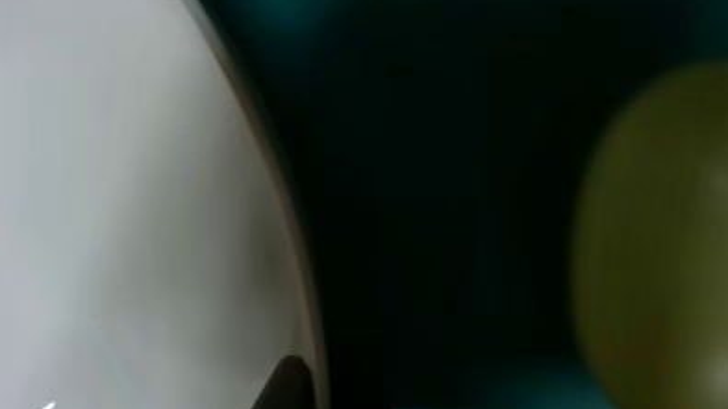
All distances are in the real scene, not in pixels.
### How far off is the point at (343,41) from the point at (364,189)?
The distance is about 2.2 centimetres.

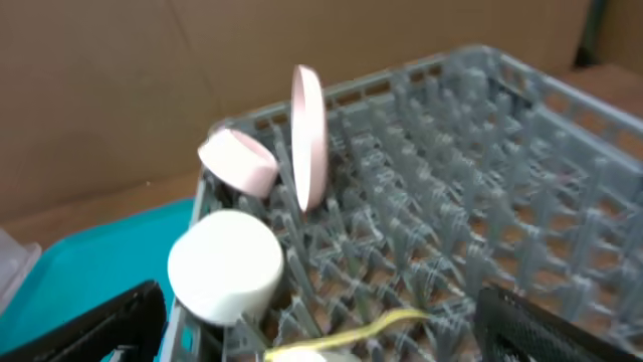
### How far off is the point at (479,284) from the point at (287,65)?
The distance is about 43.4 centimetres.

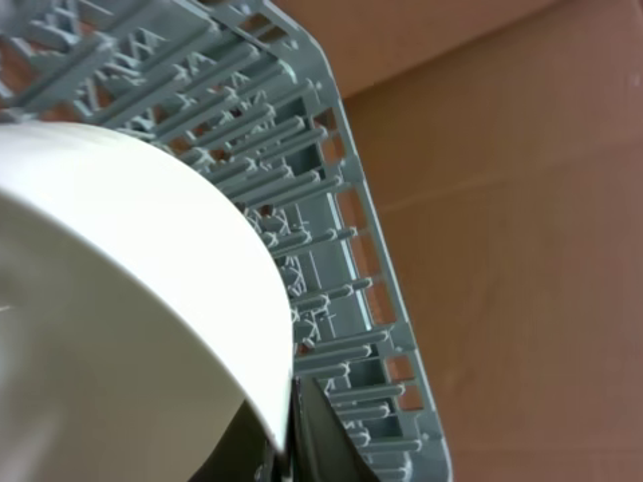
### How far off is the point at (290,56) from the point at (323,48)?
The distance is about 8.1 centimetres.

